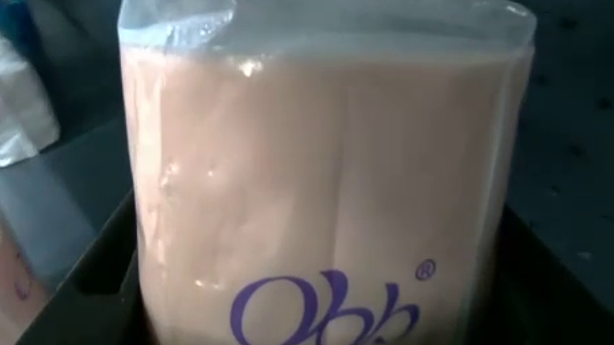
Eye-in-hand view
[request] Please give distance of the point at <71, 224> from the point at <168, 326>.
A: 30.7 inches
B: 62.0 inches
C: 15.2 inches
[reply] C
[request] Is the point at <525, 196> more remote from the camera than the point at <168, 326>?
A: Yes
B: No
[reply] A
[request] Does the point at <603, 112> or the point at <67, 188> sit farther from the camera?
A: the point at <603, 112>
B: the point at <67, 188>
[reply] B
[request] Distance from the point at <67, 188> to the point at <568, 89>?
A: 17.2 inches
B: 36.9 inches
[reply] A
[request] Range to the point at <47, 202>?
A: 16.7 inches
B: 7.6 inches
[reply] A
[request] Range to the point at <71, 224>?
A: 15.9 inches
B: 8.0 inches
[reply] A
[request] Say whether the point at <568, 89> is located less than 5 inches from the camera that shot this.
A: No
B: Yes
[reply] A
